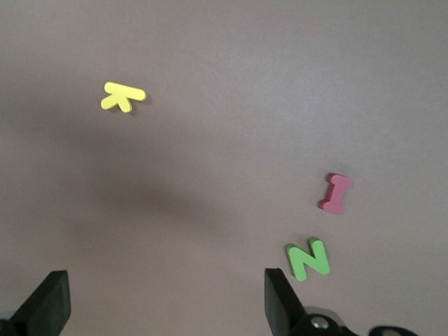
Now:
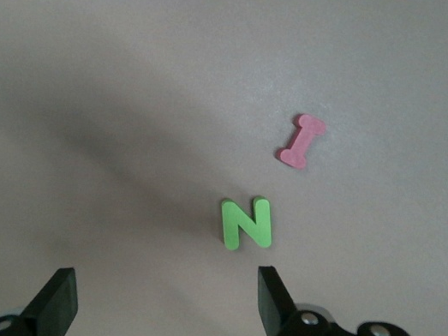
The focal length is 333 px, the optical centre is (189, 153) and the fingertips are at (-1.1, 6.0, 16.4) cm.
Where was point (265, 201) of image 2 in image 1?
[319, 241]
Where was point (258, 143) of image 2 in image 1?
[304, 199]
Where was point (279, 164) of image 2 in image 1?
[323, 212]
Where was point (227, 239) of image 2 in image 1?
[297, 273]
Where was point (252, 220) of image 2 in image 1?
[312, 256]
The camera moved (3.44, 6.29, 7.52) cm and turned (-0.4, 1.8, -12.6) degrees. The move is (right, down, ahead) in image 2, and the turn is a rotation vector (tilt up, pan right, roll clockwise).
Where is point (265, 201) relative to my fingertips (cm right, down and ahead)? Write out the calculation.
Same point in image 1: (319, 241)
Lens distortion: small
With the camera's turn undone = (319, 241) rotated by (0.4, -1.8, 12.6) degrees = (285, 262)
Parallax in y = 262 − 201 = 61 px
Pixels from centre = 262 − 153 = 109 px
Depth = (focal length × move down − pixels from centre × move ahead) / parallax = (333 × 6.29 − 109 × 7.52) / 61 = (2094.57 − 819.68) / 61 = 1274.89 / 61 = 20.9 cm
Right of the camera = (x − centre x) × depth / focal length = (265 − 189) × 20.9 / 333 = 4.8 cm
Down from the camera = (y − centre y) × depth / focal length = (201 − 153) × 20.9 / 333 = 3.0 cm
From the fingertips = (right, down, depth) − fingertips = (4.8, 3.0, 20.9) − (-1.1, 6.0, 16.4) = (5.9, -3.0, 4.5) cm
If I closed now, would that point be between the fingertips? no
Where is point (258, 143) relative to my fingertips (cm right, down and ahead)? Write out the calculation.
Same point in image 1: (304, 199)
Lens distortion: small
With the camera's turn undone = (304, 199) rotated by (0.4, -1.8, 12.6) degrees = (280, 219)
Parallax in y = 219 − 143 = 76 px
Pixels from centre = 219 − 153 = 66 px
Depth = (focal length × move down − pixels from centre × move ahead) / parallax = (333 × 6.29 − 66 × 7.52) / 76 = (2094.57 − 496.32) / 76 = 1598.25 / 76 = 21.0 cm
Right of the camera = (x − centre x) × depth / focal length = (258 − 189) × 21.0 / 333 = 4.4 cm
Down from the camera = (y − centre y) × depth / focal length = (143 − 153) × 21.0 / 333 = -0.6 cm
From the fingertips = (right, down, depth) − fingertips = (4.4, -0.6, 21.0) − (-1.1, 6.0, 16.4) = (5.5, -6.6, 4.6) cm
If I closed now, would that point be between the fingertips? no
